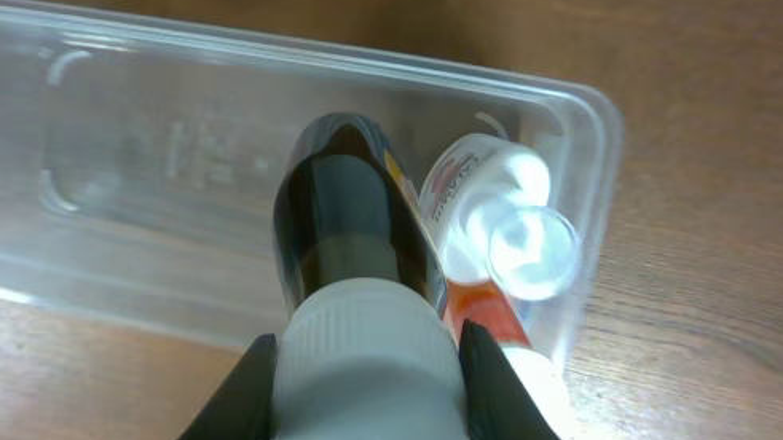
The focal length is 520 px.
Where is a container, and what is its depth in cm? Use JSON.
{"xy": [80, 133], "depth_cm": 32.5}
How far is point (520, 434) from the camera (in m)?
0.060
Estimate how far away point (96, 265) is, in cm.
33.7
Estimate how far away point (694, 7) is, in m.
0.281
